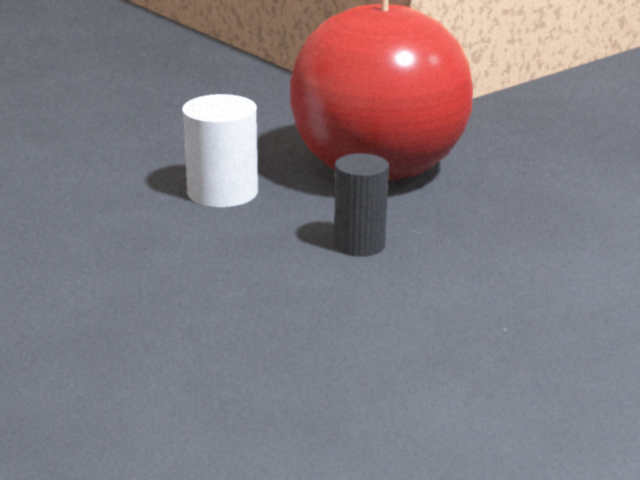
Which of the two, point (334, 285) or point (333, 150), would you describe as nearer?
point (334, 285)

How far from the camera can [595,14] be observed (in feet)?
1.723

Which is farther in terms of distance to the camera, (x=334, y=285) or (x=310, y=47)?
(x=310, y=47)

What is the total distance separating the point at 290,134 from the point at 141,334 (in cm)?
16.0

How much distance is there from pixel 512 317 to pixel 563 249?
50 millimetres

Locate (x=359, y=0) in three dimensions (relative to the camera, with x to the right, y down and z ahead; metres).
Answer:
(0.017, -0.106, 0.465)

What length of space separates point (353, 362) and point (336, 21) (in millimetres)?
144

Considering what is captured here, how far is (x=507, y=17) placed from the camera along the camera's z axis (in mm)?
483

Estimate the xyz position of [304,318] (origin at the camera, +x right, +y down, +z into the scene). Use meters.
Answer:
(-0.005, 0.024, 0.321)

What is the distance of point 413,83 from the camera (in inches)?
14.53

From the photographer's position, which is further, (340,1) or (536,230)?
(340,1)

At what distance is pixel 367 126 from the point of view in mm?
373

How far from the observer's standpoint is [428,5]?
0.448 meters

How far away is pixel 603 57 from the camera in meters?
0.544

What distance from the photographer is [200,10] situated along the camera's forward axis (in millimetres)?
569

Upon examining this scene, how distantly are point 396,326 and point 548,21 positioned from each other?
243mm

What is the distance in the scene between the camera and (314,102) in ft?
1.245
